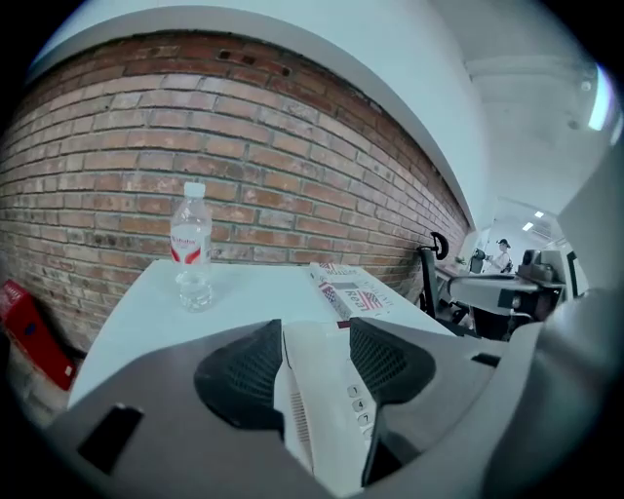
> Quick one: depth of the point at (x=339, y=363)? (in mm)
160 millimetres.
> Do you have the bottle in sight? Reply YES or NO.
YES.
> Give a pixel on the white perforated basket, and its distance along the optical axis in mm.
No white perforated basket visible.
